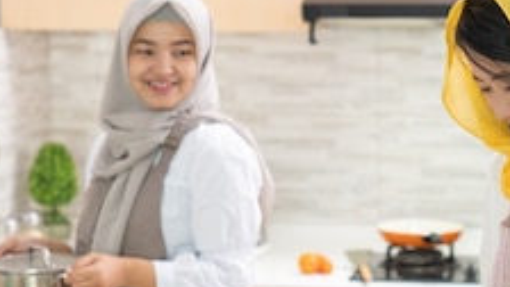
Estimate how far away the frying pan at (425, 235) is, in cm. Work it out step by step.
Endpoints: (378, 233), (462, 233)
Real size ≈ 21.9 cm
Size in pixels = 462 - 378 = 84 px
Focal length ≈ 1540 px
Depth = focal length × real size / size in pixels = 1540 × 21.9 / 84 = 401.5 cm
